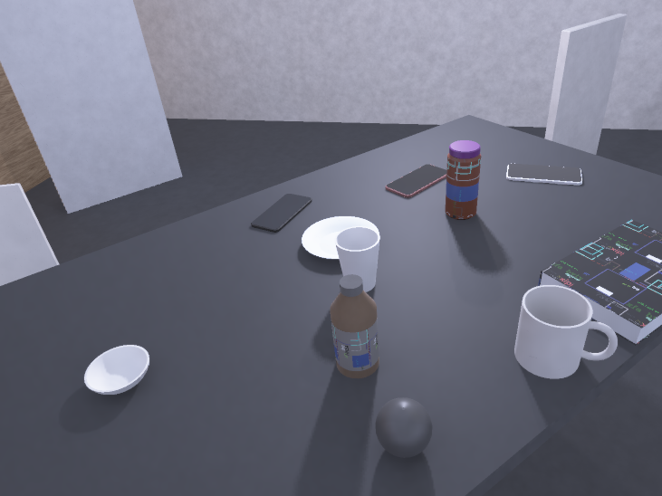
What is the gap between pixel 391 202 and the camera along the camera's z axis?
1103 mm

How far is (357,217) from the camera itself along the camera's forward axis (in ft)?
3.36

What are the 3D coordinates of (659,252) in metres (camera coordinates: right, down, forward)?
(0.543, 0.007, 0.818)

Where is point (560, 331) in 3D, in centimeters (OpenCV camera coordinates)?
(28.6, 10.5, 62.2)

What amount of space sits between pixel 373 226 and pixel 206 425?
495 mm

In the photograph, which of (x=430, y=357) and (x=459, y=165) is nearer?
(x=430, y=357)

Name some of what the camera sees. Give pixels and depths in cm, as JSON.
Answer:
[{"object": "phone", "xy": [281, 213], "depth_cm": 108.9}, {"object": "jar", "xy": [463, 179], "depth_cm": 96.0}, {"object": "mug", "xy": [553, 342], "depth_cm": 63.4}, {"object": "bowl", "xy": [117, 369], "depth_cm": 75.3}]

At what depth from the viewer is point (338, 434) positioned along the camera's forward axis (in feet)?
2.07

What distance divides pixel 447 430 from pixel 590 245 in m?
0.44

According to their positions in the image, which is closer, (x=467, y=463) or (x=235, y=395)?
(x=467, y=463)

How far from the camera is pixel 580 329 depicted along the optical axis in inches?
24.44

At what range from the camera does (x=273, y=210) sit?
1103mm

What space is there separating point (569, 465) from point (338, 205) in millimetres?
1127

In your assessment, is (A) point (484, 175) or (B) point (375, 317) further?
(A) point (484, 175)

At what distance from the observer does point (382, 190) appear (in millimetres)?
1152

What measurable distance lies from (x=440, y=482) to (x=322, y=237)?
0.54 m

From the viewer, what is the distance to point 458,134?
1384 mm

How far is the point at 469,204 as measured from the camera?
3.250 feet
